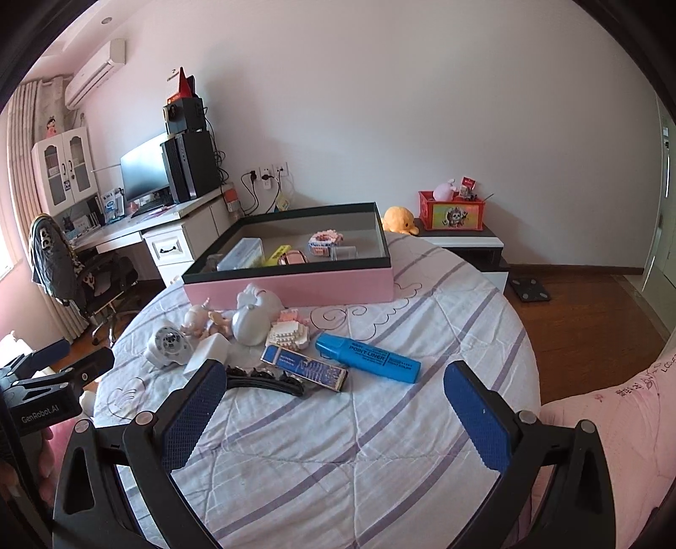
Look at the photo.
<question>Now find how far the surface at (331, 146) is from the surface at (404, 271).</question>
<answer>1183mm or so.</answer>
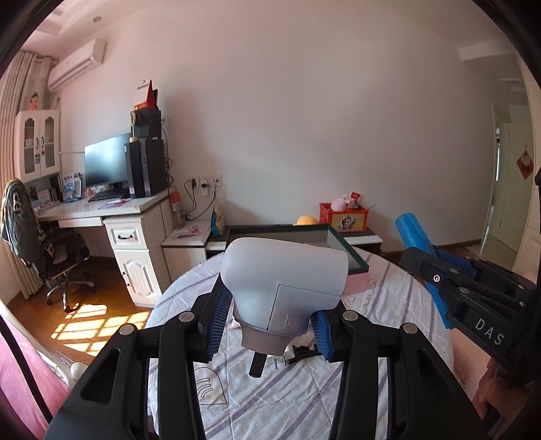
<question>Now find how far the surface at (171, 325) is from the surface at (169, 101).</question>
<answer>1680mm or so.</answer>
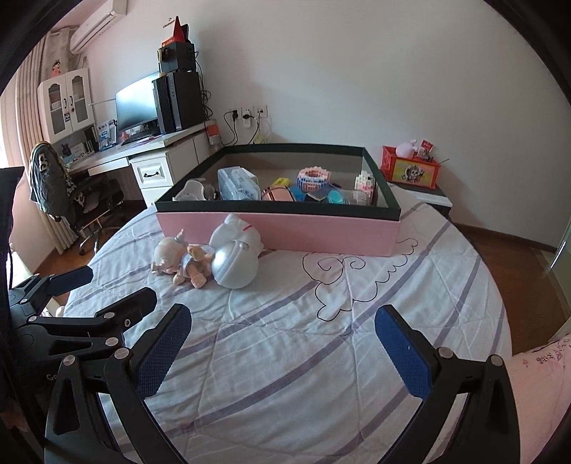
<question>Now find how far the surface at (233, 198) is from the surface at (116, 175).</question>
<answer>2293mm or so.</answer>
